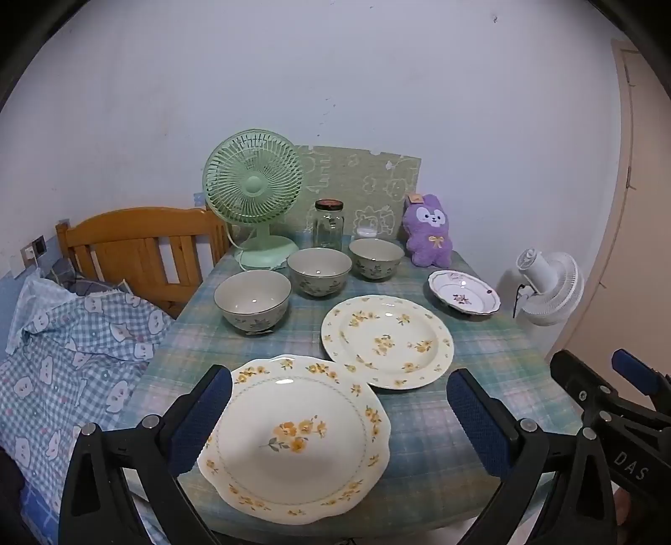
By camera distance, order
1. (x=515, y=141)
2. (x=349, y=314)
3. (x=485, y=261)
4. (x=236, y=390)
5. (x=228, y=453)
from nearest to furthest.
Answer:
(x=228, y=453) → (x=236, y=390) → (x=349, y=314) → (x=515, y=141) → (x=485, y=261)

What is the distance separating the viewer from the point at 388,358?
1.223 ft

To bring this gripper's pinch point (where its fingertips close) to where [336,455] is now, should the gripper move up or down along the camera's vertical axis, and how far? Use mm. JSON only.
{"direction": "down", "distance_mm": 141}

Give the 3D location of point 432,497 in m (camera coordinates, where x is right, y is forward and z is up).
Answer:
(0.101, 0.198, -0.221)

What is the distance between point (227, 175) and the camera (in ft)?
1.437

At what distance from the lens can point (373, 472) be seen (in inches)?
8.04

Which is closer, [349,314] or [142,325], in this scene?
[349,314]

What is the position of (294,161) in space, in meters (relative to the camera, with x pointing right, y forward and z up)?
(-0.089, 0.469, 0.265)

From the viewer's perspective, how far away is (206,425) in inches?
3.11

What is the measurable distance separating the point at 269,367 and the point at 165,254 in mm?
724

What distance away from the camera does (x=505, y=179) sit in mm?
668

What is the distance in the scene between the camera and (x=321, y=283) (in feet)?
1.476

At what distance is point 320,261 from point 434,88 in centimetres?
60.6

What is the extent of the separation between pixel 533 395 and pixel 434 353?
0.199 m

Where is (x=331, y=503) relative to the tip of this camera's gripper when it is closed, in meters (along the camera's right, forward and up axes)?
(-0.006, 0.049, -0.161)

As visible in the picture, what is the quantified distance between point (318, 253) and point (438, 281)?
0.275 metres

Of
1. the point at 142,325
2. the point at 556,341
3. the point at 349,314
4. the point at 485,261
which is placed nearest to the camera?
the point at 349,314

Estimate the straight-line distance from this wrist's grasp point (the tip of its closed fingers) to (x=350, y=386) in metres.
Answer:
0.189

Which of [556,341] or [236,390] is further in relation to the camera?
[556,341]

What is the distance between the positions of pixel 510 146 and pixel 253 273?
33.79 inches

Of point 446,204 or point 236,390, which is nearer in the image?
point 236,390

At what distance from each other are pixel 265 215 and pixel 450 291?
44.4 centimetres

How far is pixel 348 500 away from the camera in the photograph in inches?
7.09

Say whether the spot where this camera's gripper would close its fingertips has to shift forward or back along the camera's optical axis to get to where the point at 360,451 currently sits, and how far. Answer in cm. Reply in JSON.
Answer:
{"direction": "forward", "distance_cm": 10.8}

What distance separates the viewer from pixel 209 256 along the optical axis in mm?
777

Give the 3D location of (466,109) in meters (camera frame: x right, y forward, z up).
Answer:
(0.382, 0.555, 0.546)

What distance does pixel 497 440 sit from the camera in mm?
61
